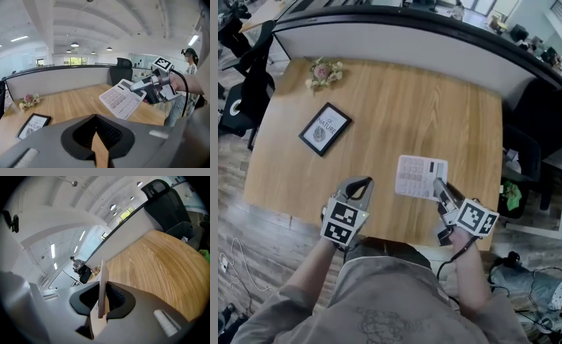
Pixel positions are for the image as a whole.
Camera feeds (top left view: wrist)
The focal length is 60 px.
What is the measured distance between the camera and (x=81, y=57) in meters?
5.570

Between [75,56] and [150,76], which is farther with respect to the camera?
[75,56]

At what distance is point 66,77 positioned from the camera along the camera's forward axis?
56.0 cm

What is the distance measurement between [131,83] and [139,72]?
5.503 ft

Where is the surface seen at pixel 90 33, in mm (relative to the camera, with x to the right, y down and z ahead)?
(-1030, -4042, 3912)

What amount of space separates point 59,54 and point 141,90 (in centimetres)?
671.1

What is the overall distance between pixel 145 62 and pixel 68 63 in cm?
718.9

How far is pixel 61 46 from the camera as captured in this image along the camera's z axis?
434.6cm

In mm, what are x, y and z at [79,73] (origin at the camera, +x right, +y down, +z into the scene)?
(-294, -120, 648)

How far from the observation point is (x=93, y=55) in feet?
20.548

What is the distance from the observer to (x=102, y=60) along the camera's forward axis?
241.20 inches

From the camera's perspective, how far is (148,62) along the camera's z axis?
4697 millimetres

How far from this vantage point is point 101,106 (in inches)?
17.21

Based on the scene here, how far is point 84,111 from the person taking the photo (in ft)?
1.190

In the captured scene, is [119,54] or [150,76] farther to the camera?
[119,54]

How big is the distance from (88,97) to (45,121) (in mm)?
371

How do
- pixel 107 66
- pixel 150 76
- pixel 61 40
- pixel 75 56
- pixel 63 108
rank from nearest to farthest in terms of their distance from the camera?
pixel 150 76
pixel 63 108
pixel 107 66
pixel 61 40
pixel 75 56

